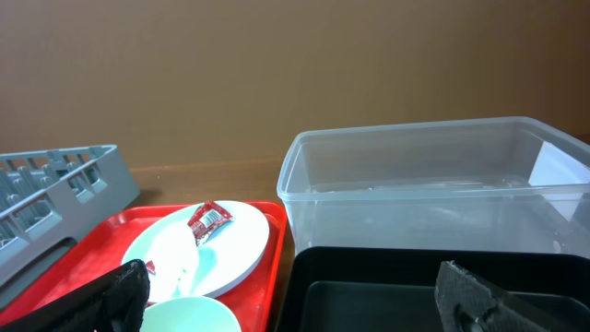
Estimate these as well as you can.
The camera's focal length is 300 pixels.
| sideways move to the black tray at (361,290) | right by 7 cm |
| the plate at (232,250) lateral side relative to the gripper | left |
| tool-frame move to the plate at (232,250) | left by 8 cm, down by 19 cm, forward by 23 cm |
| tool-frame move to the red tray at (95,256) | left by 28 cm, down by 22 cm, forward by 25 cm |
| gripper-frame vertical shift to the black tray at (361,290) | down by 17 cm |
